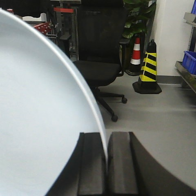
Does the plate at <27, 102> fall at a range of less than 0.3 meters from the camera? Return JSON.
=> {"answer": true}
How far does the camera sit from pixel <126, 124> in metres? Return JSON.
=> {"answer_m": 1.87}
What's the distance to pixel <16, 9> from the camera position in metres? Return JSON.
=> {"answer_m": 1.95}
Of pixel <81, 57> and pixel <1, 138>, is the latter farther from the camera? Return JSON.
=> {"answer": false}
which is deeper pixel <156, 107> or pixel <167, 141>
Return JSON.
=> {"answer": "pixel <156, 107>"}
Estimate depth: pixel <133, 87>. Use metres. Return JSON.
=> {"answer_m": 2.53}
